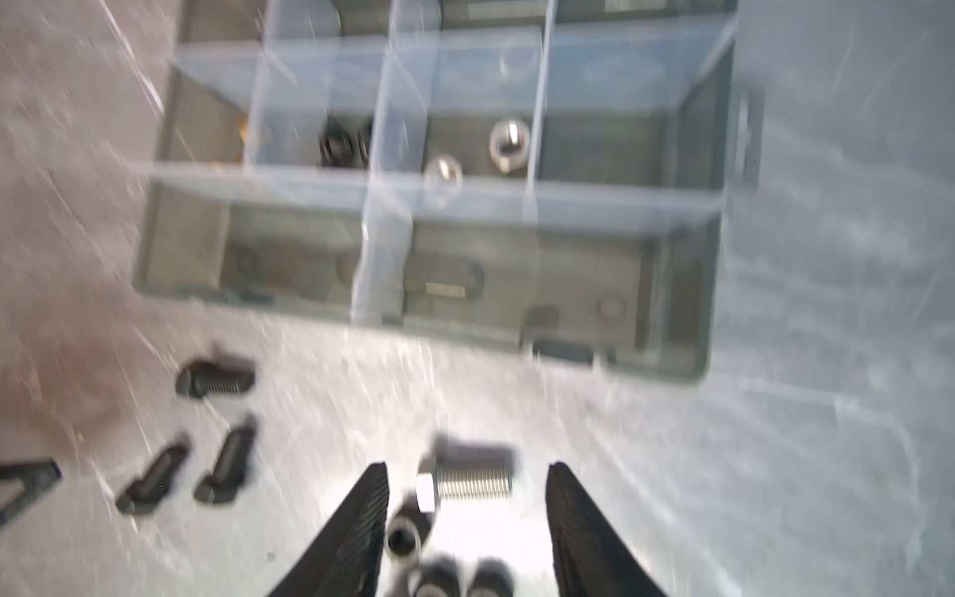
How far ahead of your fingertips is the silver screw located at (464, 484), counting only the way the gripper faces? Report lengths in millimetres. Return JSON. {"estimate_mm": 53}
